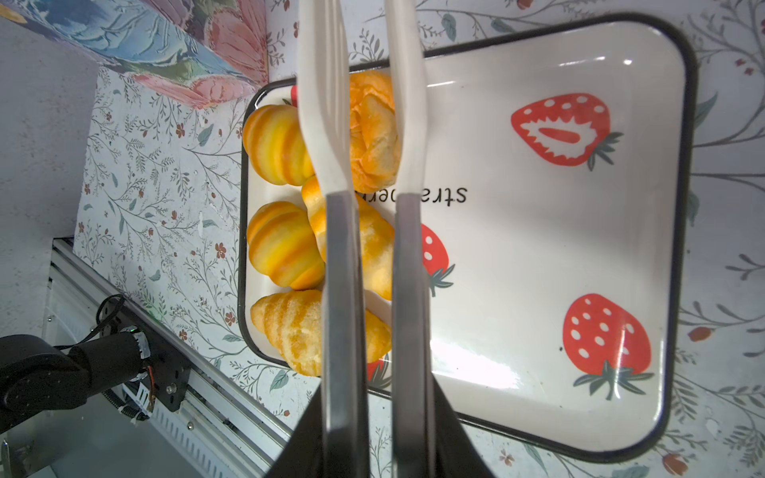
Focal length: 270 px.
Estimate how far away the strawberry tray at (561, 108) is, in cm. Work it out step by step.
Actual size ≈ 26.4 cm
Opposite edges: (549, 448), (562, 25)
Size in the image = √((562 - 549)² + (448 - 25)²) = 423 px
Distance = focal length × actual size / size in the image = 270 × 26.4 / 423 = 16.9 cm
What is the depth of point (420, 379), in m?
0.062
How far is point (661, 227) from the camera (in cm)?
16.2
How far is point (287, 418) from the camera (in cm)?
28.9
